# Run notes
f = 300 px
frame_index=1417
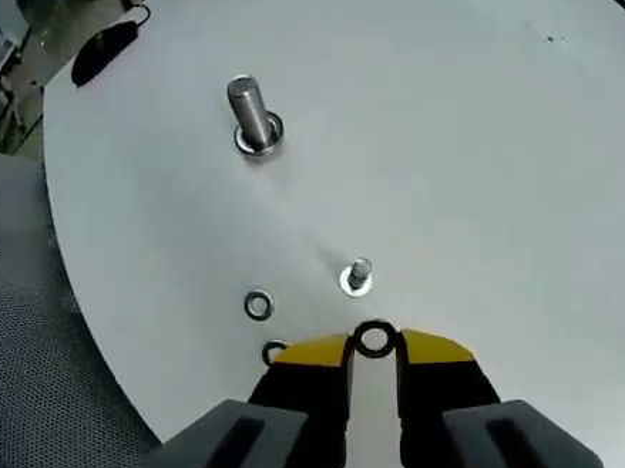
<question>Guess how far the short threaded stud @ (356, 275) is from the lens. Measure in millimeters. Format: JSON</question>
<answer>{"estimate_mm": 176}</answer>
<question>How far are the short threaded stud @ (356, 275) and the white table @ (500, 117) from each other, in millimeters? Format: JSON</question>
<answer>{"estimate_mm": 184}</answer>
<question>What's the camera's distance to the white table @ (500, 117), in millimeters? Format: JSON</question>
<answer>{"estimate_mm": 206}</answer>
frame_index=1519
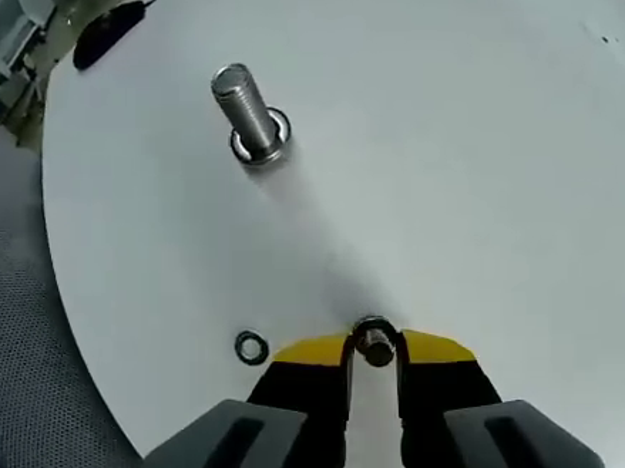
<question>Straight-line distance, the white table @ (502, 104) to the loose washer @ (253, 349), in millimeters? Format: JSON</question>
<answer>{"estimate_mm": 218}</answer>
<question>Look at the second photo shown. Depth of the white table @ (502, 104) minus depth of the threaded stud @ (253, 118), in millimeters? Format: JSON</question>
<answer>{"estimate_mm": 26}</answer>
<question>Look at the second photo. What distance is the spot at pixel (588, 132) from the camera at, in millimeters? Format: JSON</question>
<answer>{"estimate_mm": 144}</answer>
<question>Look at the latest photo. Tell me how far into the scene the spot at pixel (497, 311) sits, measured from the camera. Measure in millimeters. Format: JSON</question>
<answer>{"estimate_mm": 135}</answer>
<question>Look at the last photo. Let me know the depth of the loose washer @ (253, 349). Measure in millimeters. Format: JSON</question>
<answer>{"estimate_mm": 151}</answer>
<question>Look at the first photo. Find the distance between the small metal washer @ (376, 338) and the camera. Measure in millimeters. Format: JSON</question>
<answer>{"estimate_mm": 172}</answer>
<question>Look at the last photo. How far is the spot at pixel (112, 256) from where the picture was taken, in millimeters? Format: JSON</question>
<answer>{"estimate_mm": 178}</answer>
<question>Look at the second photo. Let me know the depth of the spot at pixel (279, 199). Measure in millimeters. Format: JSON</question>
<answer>{"estimate_mm": 167}</answer>
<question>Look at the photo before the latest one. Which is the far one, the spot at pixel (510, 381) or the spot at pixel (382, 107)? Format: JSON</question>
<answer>{"estimate": "spot at pixel (382, 107)"}</answer>
